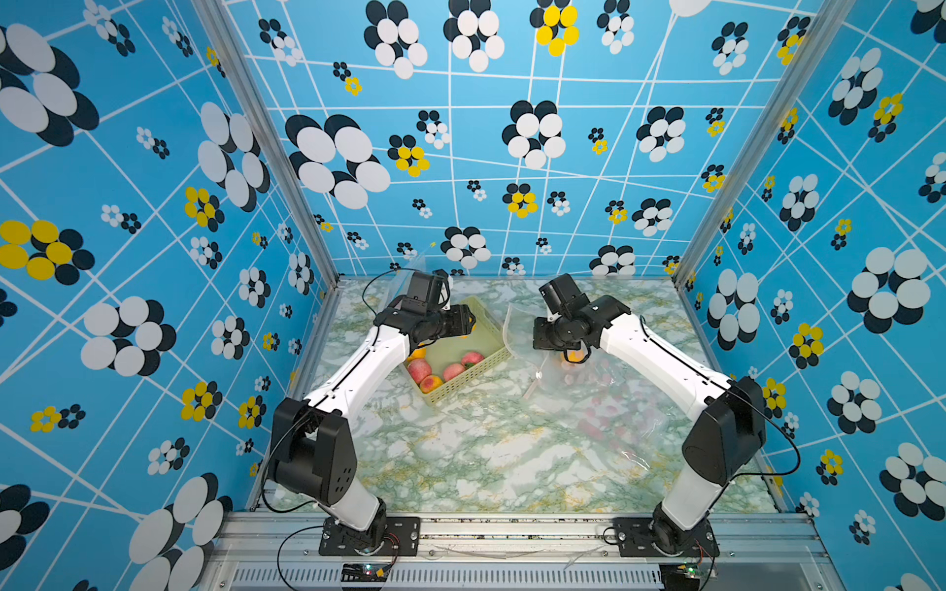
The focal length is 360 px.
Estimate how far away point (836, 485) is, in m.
0.72
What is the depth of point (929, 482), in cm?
56.7
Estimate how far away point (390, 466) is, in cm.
84.7
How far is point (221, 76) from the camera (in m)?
0.75
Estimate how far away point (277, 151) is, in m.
0.90
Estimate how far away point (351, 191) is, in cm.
102.1
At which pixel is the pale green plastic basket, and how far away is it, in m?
(486, 337), 1.090 m
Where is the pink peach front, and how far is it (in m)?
(455, 369), 0.937 m
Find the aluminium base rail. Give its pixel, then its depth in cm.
(277, 552), 68.0 cm
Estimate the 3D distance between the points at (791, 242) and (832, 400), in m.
0.35
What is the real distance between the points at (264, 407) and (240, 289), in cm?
30.3
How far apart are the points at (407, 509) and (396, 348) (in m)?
0.43
